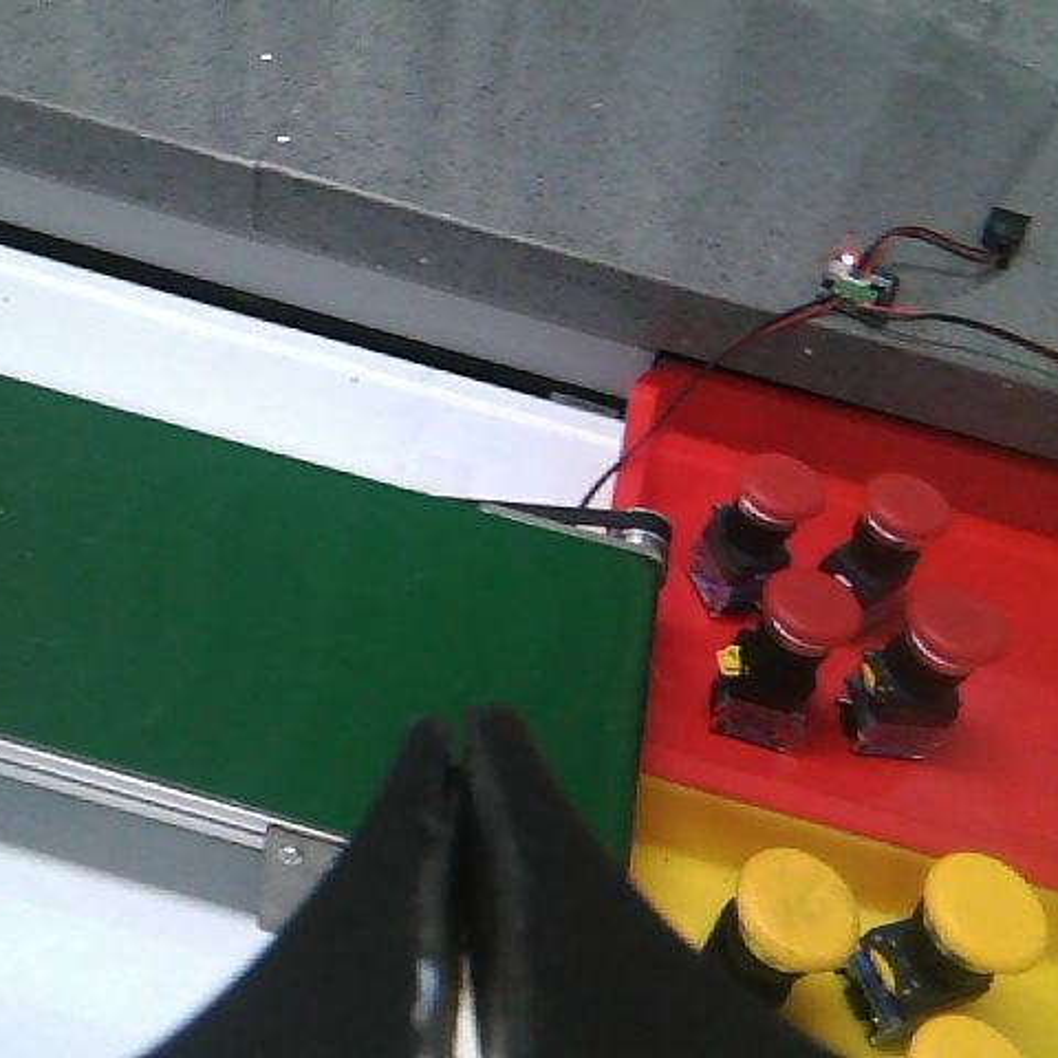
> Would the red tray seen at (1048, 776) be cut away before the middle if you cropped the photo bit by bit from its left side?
no
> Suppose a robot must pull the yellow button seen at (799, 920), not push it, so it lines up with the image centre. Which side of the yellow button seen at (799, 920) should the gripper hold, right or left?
left
